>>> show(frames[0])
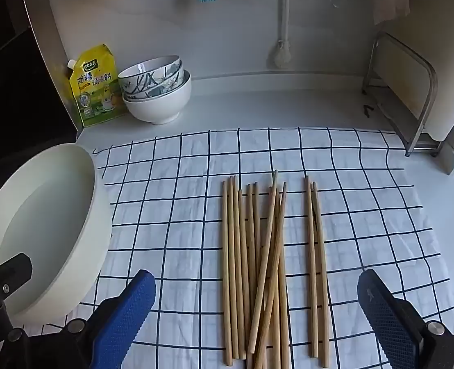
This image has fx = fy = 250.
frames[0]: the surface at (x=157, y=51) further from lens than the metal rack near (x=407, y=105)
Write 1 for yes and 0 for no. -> 1
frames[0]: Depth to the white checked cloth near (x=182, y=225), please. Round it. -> 32 cm.
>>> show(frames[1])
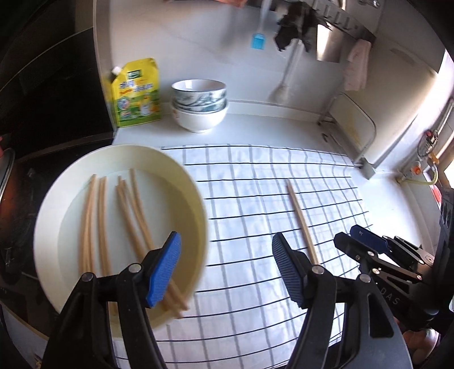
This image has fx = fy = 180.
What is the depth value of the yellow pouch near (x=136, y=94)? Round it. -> 35 cm.
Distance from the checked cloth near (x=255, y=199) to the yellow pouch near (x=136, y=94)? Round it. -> 39 cm.
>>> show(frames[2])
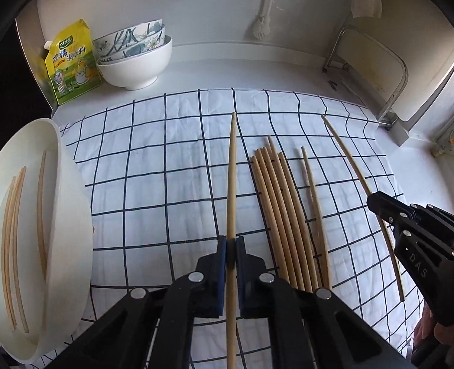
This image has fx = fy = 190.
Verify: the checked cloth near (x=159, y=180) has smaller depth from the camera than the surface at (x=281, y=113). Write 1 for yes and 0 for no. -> 1
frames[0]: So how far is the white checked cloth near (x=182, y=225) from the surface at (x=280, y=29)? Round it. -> 41 cm.
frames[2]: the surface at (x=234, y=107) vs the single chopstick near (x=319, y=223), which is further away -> The surface at (x=234, y=107).
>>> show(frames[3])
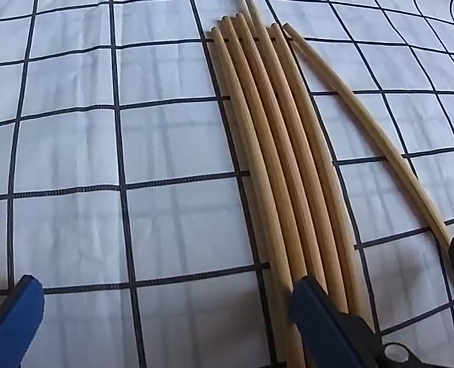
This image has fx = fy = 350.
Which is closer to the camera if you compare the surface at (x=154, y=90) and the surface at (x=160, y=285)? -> The surface at (x=160, y=285).
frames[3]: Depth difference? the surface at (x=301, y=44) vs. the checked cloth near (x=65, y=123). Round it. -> 4 cm.
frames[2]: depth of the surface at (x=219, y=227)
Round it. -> 17 cm.
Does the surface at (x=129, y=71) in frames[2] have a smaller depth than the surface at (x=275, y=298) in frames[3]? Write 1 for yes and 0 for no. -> 0
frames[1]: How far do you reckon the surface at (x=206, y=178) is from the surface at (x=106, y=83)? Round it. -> 33 cm.
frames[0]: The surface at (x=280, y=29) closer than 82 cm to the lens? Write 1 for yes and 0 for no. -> 1
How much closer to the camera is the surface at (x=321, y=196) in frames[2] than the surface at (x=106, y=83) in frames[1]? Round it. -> 8 cm.
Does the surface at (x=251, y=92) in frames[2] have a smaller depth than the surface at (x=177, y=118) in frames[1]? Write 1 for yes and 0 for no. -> 1
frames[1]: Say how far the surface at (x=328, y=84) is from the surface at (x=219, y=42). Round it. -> 37 cm.
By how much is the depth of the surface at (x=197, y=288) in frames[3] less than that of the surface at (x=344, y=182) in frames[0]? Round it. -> 21 cm.
